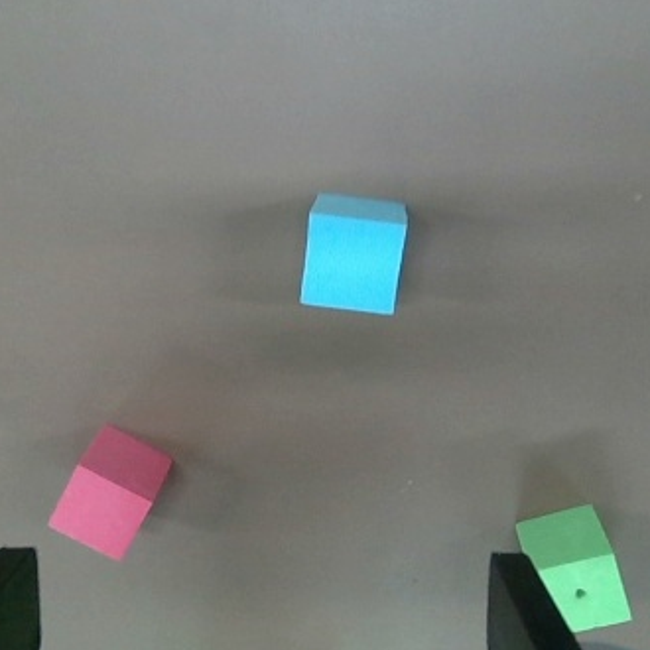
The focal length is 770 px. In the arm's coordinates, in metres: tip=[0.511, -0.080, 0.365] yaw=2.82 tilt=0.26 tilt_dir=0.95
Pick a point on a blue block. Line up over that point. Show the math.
Blue block: pixel (355, 243)
Spot straight below the gripper: (340, 201)
Gap right in the image ≈ 0.010 m
Gap up in the image ≈ -0.019 m
Image right, in the arm's axes = (cos(yaw), sin(yaw)) = (cos(2.82), sin(2.82)) = (-0.949, 0.316)
Image up, in the arm's axes = (-sin(yaw), cos(yaw)) = (-0.316, -0.949)
Move = gap right * image right + gap up * image up = 0.010 * (-0.949, 0.316) + (-0.019) * (-0.316, -0.949) = (-0.003, 0.021) m
New position = tip + move = (0.511, -0.080) + (-0.003, 0.021) = (0.508, -0.059) m
Distance to move = sqrt((-0.003)^2 + 0.021^2) = 0.021 m
Lined up before moving (within 0.02 m)? 0.021 >= 0.02, so no
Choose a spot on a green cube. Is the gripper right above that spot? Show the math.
Green cube: pixel (566, 542)
Spot straight below the gripper: (340, 201)
Gap right in the image ≈ 0.161 m
Gap up in the image ≈ -0.252 m
Image right, in the arm's axes = (cos(yaw), sin(yaw)) = (cos(2.82), sin(2.82)) = (-0.949, 0.316)
Image up, in the arm's axes = (-sin(yaw), cos(yaw)) = (-0.316, -0.949)
Move = gap right * image right + gap up * image up = 0.161 * (-0.949, 0.316) + (-0.252) * (-0.316, -0.949) = (-0.073, 0.290) m
New position = tip + move = (0.511, -0.080) + (-0.073, 0.290) = (0.438, 0.210) m
Distance to move = sqrt((-0.073)^2 + 0.290^2) = 0.299 m
Lined up (within 0.02 m)? 0.299 >= 0.02, so no
